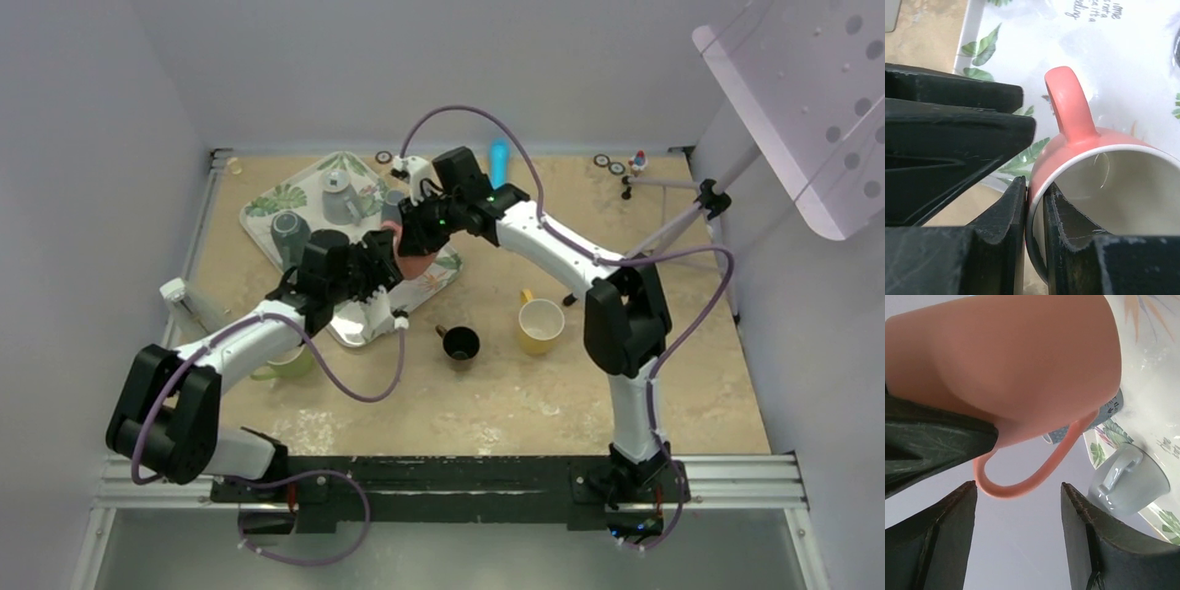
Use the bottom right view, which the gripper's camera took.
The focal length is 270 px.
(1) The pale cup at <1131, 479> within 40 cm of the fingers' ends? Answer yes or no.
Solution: yes
